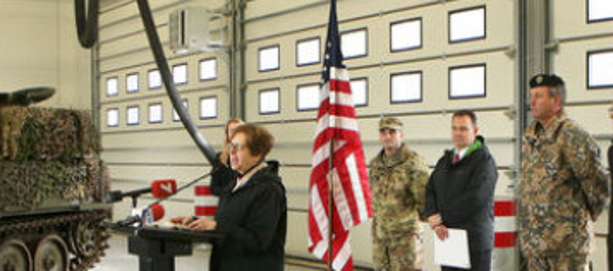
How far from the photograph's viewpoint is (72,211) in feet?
36.2

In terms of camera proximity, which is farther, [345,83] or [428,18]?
[428,18]

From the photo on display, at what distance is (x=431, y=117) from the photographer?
1126 centimetres

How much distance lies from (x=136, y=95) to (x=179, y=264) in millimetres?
6715

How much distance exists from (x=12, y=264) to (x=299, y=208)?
4.68 m

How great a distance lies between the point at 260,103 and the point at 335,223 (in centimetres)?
746

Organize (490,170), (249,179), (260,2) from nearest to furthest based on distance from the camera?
1. (249,179)
2. (490,170)
3. (260,2)

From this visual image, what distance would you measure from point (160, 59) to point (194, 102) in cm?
177

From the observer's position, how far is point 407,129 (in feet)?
38.3

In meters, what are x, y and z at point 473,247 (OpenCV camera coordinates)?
(1.10, 0.75, 7.01)

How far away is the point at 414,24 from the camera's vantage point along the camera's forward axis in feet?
37.8

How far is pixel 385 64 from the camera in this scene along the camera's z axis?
1200 cm

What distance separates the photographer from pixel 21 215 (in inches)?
411

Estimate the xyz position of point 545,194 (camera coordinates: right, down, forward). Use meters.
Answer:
(1.34, 0.33, 5.95)

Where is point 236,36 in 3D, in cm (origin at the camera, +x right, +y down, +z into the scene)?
(-100, -140, 1531)

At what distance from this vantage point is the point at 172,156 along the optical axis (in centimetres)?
1768

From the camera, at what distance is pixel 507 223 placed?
9730mm

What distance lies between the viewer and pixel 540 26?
381 inches

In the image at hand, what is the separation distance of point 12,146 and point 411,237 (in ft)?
15.5

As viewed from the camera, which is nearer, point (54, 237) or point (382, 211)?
point (382, 211)

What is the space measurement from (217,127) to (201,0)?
2.01 meters

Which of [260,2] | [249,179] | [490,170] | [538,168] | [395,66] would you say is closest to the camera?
[249,179]

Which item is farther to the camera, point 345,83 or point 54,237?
point 54,237
